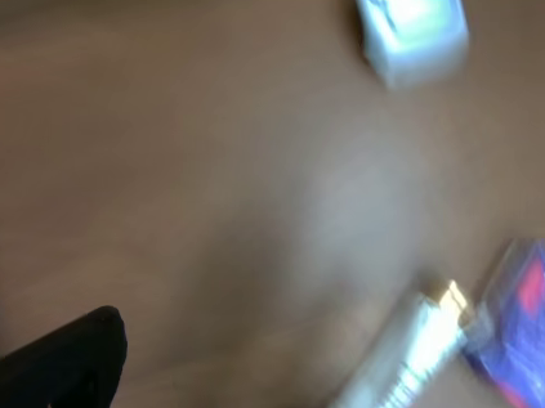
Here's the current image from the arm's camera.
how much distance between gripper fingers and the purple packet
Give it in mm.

312 millimeters

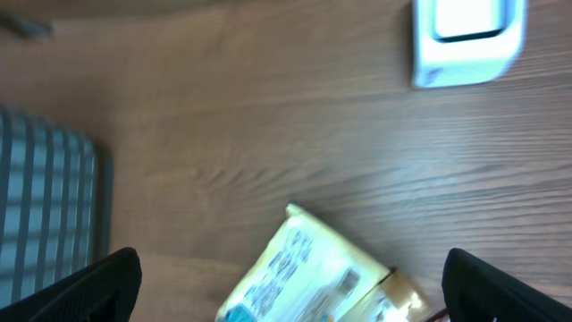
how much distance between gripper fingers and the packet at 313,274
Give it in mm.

247 millimeters

